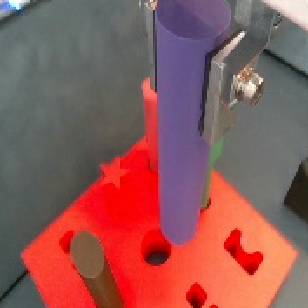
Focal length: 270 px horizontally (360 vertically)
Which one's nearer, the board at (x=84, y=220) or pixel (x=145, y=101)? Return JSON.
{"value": "pixel (x=145, y=101)"}
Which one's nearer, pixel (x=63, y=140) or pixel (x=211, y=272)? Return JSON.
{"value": "pixel (x=211, y=272)"}
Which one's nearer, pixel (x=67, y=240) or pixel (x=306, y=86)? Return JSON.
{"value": "pixel (x=67, y=240)"}
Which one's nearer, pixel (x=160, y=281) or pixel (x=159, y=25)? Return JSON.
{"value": "pixel (x=159, y=25)"}
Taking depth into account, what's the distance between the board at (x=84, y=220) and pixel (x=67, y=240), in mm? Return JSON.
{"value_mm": 29}
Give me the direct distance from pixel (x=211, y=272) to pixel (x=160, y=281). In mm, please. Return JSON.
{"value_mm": 57}
